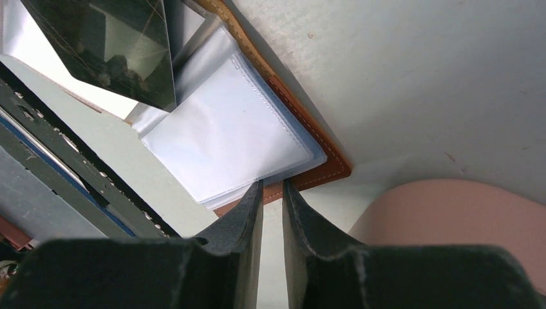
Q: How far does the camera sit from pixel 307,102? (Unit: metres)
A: Estimated at 0.116 metres.
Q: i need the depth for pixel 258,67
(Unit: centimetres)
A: 11.1 centimetres from the camera.
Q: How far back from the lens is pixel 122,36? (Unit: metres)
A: Approximately 0.102 metres.
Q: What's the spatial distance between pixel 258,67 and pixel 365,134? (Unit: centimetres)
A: Roughly 5.1 centimetres in a straight line.
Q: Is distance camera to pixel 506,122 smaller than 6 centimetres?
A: No
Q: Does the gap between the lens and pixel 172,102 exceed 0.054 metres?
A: Yes
